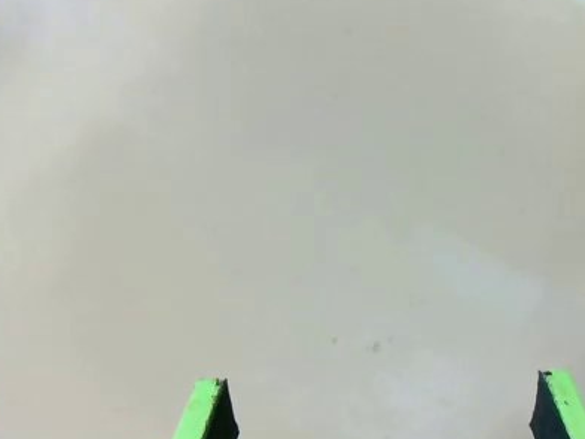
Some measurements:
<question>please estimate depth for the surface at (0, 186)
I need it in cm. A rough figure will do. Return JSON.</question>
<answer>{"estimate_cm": 51}</answer>
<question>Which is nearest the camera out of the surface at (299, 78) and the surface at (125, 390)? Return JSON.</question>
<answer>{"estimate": "surface at (125, 390)"}</answer>
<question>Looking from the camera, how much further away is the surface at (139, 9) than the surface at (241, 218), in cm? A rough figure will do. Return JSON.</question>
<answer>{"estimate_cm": 18}</answer>
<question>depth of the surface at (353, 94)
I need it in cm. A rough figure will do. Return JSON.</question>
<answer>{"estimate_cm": 40}</answer>
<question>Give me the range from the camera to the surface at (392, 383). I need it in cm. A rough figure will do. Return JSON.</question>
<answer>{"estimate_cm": 30}</answer>
